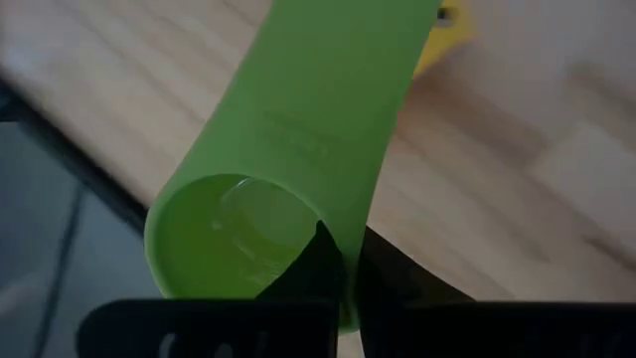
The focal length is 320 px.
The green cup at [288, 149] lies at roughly 7.8cm from the camera.
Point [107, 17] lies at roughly 29.2cm from the camera.
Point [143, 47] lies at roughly 28.6cm from the camera.
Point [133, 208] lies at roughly 34.2cm from the camera.
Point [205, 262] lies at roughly 11.5cm from the camera.
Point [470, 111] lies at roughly 20.3cm from the camera.
